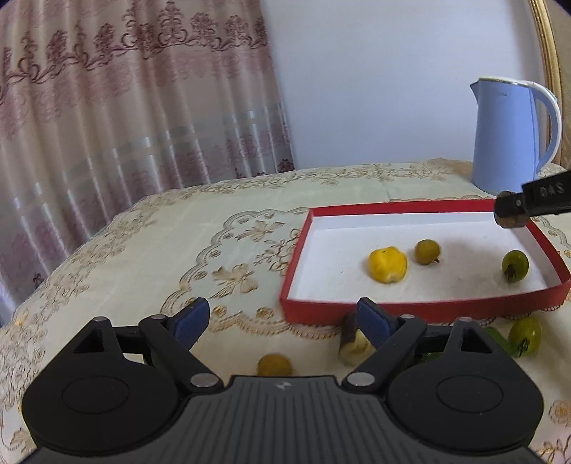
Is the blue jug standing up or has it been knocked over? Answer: The blue jug is standing upright.
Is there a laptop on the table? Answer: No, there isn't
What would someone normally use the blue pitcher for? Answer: Holding and pouring drinks
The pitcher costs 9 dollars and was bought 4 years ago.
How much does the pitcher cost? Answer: 9 dollars
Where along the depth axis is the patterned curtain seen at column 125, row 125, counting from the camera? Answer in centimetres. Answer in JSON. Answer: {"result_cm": 76.4}
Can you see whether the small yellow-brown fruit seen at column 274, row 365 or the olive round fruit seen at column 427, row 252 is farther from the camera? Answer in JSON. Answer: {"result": "olive round fruit"}
